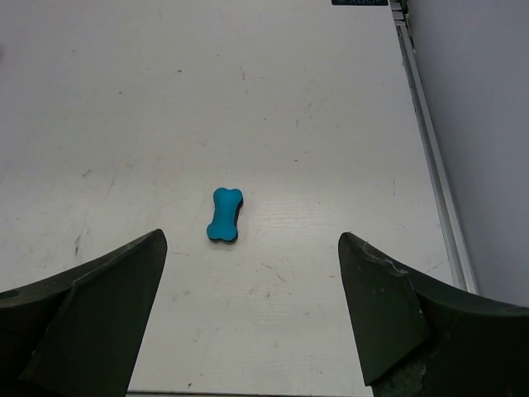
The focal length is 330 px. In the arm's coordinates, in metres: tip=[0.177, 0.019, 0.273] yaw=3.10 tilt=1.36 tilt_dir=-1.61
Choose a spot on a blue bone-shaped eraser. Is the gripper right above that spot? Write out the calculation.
Blue bone-shaped eraser: pixel (221, 229)
Where the gripper would land: (266, 317)
Gap right in the image ~ -0.057 m
Gap up in the image ~ 0.103 m
Image right, in the arm's axes = (cos(yaw), sin(yaw)) = (cos(3.10), sin(3.10)) = (-0.999, 0.042)
Image up, in the arm's axes = (-sin(yaw), cos(yaw)) = (-0.042, -0.999)
Move = gap right * image right + gap up * image up = -0.057 * (-0.999, 0.042) + 0.103 * (-0.042, -0.999) = (0.053, -0.105) m
Goal = tip + move = (0.177, 0.019) + (0.053, -0.105) = (0.230, -0.086) m
Length of the move = sqrt(0.053**2 + (-0.105)**2) = 0.118 m
Lined up (within 0.02 m)? 0.118 >= 0.02, so no
